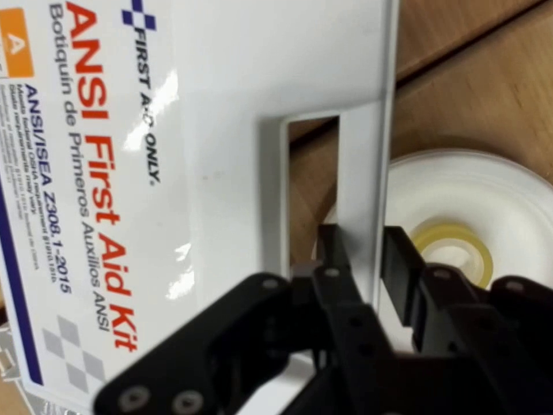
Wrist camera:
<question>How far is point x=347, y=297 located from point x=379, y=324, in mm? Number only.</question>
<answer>19</answer>
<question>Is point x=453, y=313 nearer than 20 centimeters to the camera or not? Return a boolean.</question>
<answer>True</answer>
